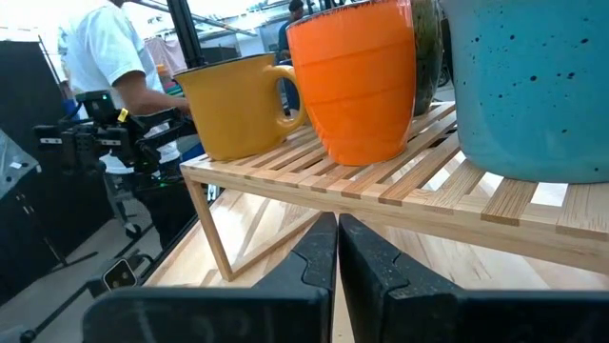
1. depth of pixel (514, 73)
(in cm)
14.1 centimeters
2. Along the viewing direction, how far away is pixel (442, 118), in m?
0.305 meters
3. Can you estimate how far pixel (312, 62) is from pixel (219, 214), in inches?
21.2 inches
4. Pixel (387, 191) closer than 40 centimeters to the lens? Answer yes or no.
yes
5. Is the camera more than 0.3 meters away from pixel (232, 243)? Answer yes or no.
yes
